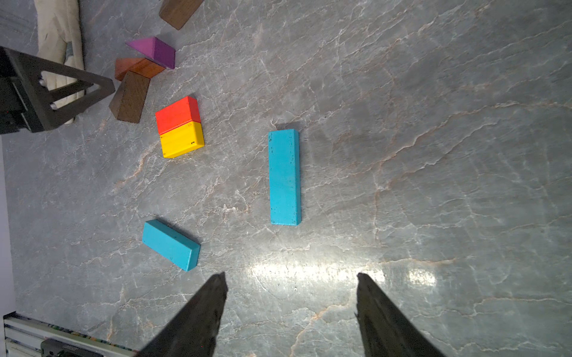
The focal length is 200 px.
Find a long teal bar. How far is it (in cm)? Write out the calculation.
Location: (284, 176)
Endpoints: (269, 178), (300, 177)
Apparent size = √((300 - 269)² + (178 - 177)²) = 31 px
Real size ≈ 3.2 cm
Distance from the camera = focal length · real size / apparent size = 200 · 3.2 / 31 = 20.6 cm
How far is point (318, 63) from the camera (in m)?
0.203
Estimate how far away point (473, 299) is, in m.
0.163
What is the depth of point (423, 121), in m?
0.173
